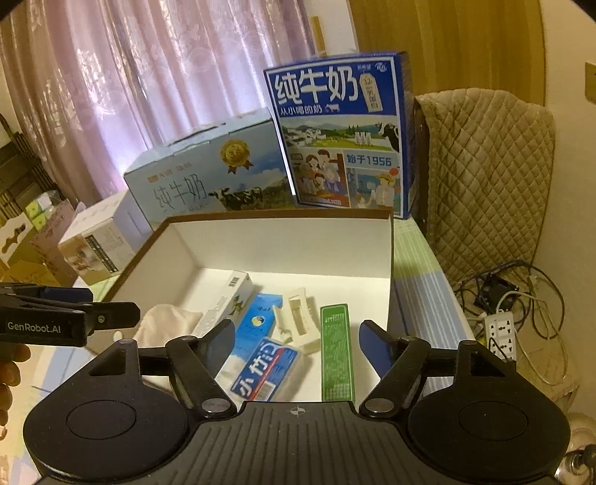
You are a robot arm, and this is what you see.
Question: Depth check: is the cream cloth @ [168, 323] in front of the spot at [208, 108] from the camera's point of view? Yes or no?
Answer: yes

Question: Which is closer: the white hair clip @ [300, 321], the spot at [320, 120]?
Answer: the white hair clip @ [300, 321]

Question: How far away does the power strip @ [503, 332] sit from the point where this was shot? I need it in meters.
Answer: 0.477 m

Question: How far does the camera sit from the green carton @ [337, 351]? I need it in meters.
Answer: 0.256 m

